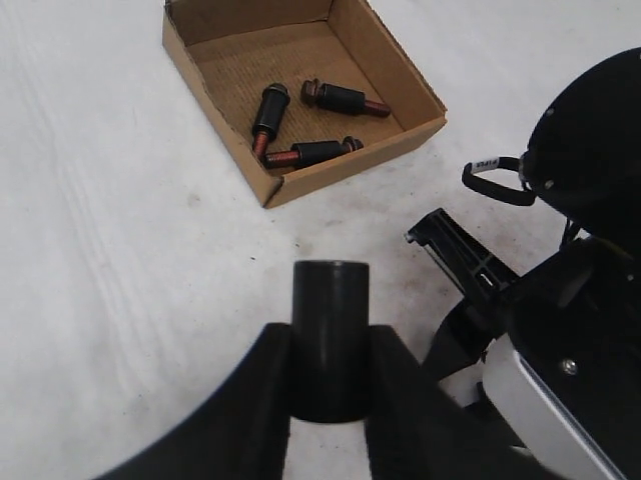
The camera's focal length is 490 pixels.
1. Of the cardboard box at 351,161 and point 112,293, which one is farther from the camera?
The cardboard box at 351,161
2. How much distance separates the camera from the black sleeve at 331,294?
10.4 centimeters
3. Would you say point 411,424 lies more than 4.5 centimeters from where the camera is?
Yes
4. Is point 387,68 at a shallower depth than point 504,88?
Yes
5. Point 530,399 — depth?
14.8 centimeters
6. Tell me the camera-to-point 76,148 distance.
30.1 centimeters
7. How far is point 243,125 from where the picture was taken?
35.0 centimeters
